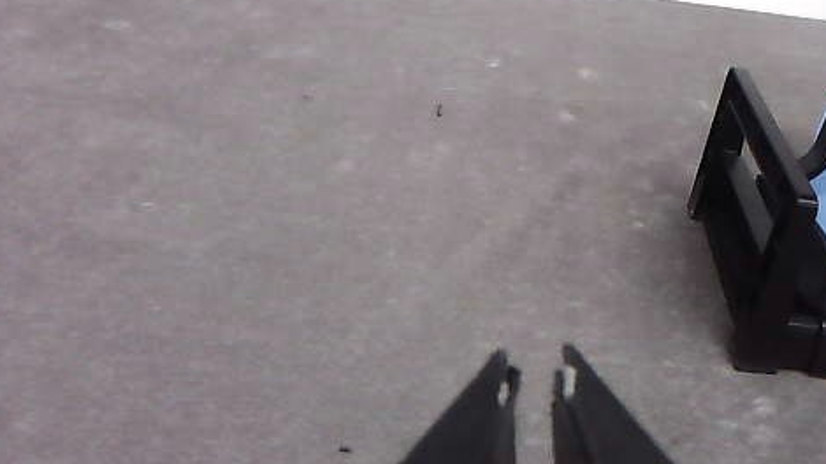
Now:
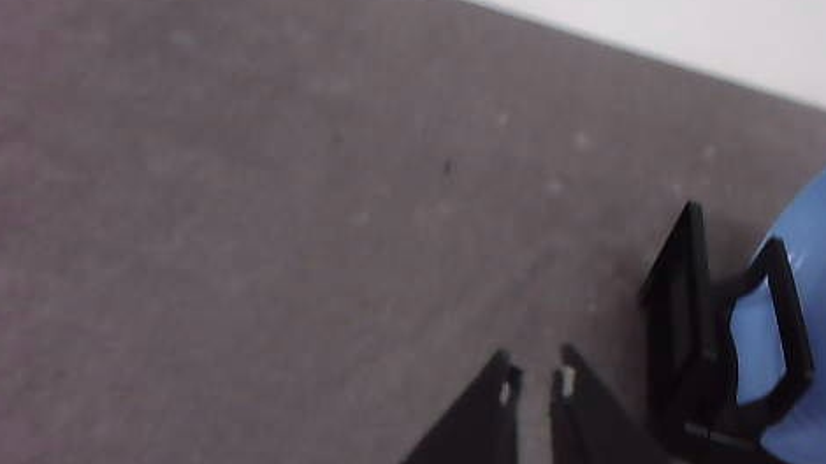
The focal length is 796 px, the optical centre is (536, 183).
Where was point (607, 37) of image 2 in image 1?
out of view
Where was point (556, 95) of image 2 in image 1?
[549, 37]
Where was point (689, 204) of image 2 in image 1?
[733, 71]
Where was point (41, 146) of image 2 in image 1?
out of view
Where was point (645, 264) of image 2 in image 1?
[689, 173]
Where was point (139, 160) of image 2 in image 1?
[69, 137]
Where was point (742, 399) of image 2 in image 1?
out of view
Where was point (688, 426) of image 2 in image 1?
[790, 319]
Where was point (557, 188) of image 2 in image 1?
[570, 117]
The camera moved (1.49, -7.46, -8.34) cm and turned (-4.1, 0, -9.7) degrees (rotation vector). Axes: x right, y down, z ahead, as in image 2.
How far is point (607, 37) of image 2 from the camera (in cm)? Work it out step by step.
In image 1: out of view, so can't triangulate
Depth by eye: about 77.9 cm
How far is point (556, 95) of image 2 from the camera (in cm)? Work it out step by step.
In image 1: (549, 37)
Lens distortion: small
Corrected for the turn = (549, 37) rotated by (4.1, 0, 9.7) degrees = (579, -18)
Parallax in y = -18 - 95 = -113 px
Pixels from centre = -18 - 183 = -201 px
Depth = (focal length * move down - pixels from centre * move ahead) / parallax = (796 * (-7.46) - (-201) * (-8.34)) / (-113) = (-5938.16 - 1676.34) / (-113) = -7614.5 / (-113) = 67.4 cm
